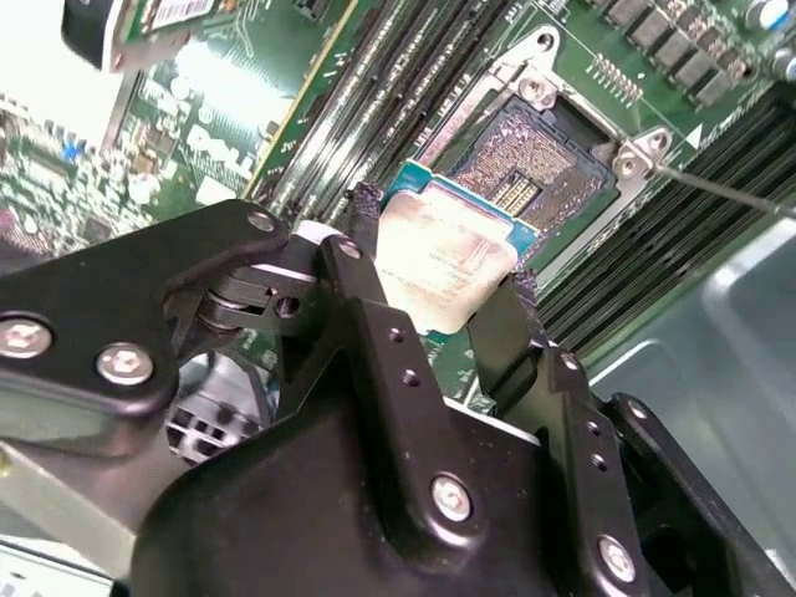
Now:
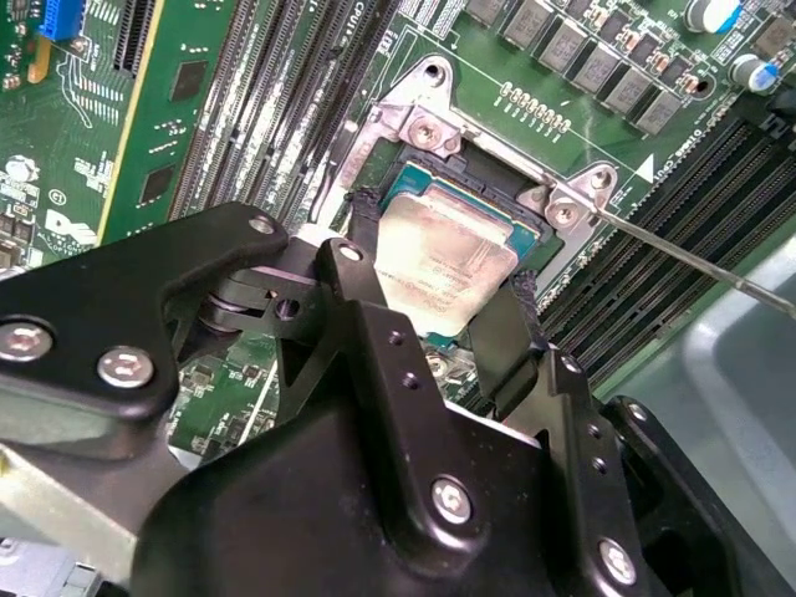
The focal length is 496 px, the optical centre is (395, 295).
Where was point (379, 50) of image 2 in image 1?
[505, 17]
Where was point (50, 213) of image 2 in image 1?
[194, 128]
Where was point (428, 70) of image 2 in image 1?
[540, 37]
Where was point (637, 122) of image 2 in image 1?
[697, 95]
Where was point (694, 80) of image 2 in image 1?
[742, 66]
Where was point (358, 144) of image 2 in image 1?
[473, 93]
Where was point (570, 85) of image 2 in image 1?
[648, 61]
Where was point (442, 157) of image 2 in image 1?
[538, 110]
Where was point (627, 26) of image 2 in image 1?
[699, 18]
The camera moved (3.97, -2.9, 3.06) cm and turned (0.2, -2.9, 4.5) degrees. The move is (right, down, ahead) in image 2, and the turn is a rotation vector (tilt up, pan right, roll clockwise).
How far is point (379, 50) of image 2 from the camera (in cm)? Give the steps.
Match in image 1: (505, 17)
Lens distortion: small
Without the rotation = (505, 17) rotated by (-0.2, 2.9, -4.5) degrees = (509, 7)
Shift in x = 509 - 379 = 130 px
Pixels from centre = 509 - 395 = 114 px
Depth = (focal length * move right - pixels from centre * move ahead) / shift = (496 * 3.97 - 114 * 3.06) / 130 = (1969.12 - 348.84) / 130 = 1620.28 / 130 = 12.5 cm
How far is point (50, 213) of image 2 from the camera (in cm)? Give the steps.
Match in image 1: (194, 128)
Lens distortion: small
Without the rotation = (194, 128) rotated by (-0.2, 2.9, -4.5) degrees = (211, 148)
Shift in x = 211 - 50 = 161 px
Pixels from centre = 211 - 395 = -184 px
Depth = (focal length * move right - pixels from centre * move ahead) / shift = (496 * 3.97 - (-184) * 3.06) / 161 = (1969.12 - (-563.04)) / 161 = 2532.16 / 161 = 15.7 cm
